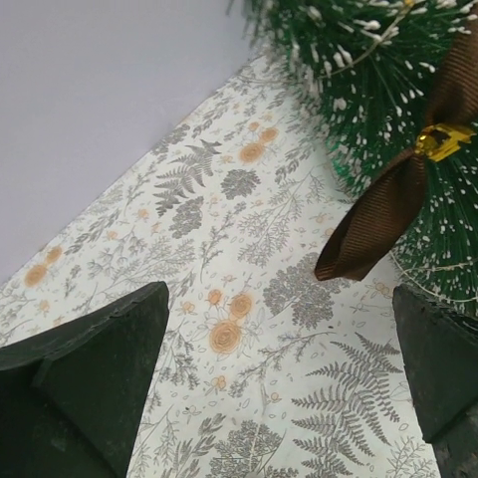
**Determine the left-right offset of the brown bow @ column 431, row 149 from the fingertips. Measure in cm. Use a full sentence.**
Centering the tool tip on the brown bow @ column 431, row 149 calls for a sideways translation of 4.3 centimeters to the right.

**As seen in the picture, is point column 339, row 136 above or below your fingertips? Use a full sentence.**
In the picture, point column 339, row 136 is above the fingertips.

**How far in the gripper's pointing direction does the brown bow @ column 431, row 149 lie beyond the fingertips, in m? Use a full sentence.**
The along-axis distance from the fingertips to the brown bow @ column 431, row 149 works out to 0.008 meters.

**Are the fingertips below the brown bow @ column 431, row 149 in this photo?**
Yes.

